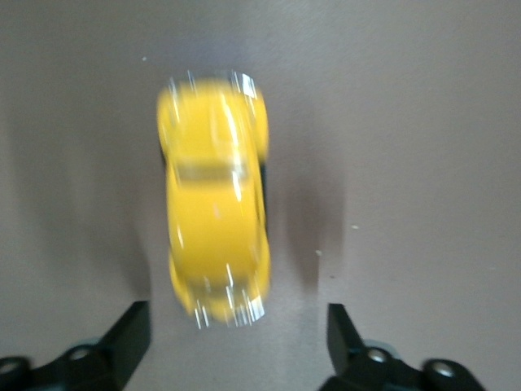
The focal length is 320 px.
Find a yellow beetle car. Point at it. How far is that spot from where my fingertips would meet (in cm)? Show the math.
Where the fingertips would meet: at (241, 311), depth ≈ 16.4 cm
Yellow beetle car: at (212, 117), depth ≈ 11.3 cm
Forward = object depth - fingertip depth = 11.3 - 16.4 = -5.1 cm
Right of the fingertips ≈ -0.7 cm
Down from the fingertips ≈ -8.8 cm
Straight-line distance = √(forward² + right² + down²) = √((-5.1)² + (-0.7)² + (-8.8)²) = 10.2 cm
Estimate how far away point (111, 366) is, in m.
0.11
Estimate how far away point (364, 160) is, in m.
0.16
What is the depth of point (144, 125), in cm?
14.8
